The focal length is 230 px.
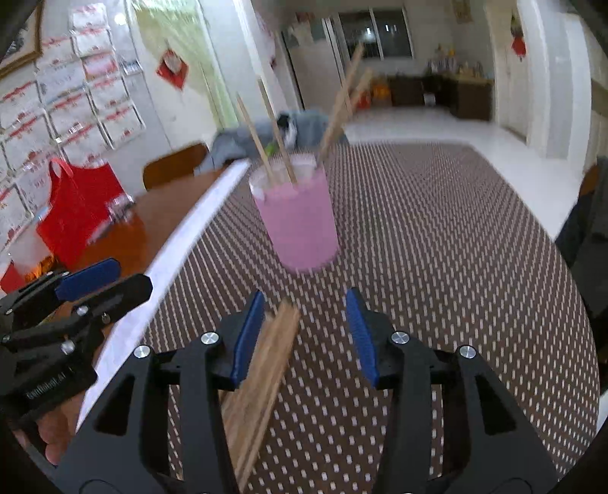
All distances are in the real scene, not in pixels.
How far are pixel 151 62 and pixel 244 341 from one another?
1.73 metres

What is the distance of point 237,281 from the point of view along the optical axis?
0.917 feet

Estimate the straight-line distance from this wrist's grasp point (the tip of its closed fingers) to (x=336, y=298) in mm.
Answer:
112

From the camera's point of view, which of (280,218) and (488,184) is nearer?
(280,218)

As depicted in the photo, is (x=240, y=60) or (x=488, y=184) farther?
(x=240, y=60)

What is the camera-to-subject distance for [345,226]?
0.31 metres

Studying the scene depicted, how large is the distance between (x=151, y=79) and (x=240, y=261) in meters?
1.47

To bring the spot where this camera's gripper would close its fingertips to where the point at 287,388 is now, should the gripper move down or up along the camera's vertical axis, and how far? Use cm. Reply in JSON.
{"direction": "down", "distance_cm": 9.4}

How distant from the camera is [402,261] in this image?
24.2 centimetres

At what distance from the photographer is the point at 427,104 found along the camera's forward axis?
3.18 m

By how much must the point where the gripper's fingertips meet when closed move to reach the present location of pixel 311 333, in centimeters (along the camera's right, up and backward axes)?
(0.6, -5.4, -7.9)

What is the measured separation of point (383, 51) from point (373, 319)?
438.7 cm

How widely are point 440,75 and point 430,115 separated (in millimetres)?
837

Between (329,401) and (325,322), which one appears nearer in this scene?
(329,401)

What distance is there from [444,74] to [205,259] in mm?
4116

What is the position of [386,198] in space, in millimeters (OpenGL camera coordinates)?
(124, 58, -333)

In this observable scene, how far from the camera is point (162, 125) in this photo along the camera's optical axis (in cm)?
111.6

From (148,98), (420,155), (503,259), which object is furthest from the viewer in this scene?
(148,98)

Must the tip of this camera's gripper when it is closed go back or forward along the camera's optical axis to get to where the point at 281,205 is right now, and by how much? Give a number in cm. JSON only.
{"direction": "forward", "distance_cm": 8.2}

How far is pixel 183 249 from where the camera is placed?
359mm

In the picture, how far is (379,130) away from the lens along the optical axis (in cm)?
265.2

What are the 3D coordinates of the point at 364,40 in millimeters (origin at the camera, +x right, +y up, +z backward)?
(1021, 3256, -2782)

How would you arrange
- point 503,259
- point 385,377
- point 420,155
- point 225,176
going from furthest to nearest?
point 225,176 > point 420,155 > point 503,259 > point 385,377

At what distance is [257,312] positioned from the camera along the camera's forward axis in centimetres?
10.3

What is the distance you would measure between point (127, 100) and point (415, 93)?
3.99 m

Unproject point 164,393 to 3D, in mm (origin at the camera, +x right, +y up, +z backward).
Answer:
(-50, -57, -60)

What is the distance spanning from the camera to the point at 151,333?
0.769 ft
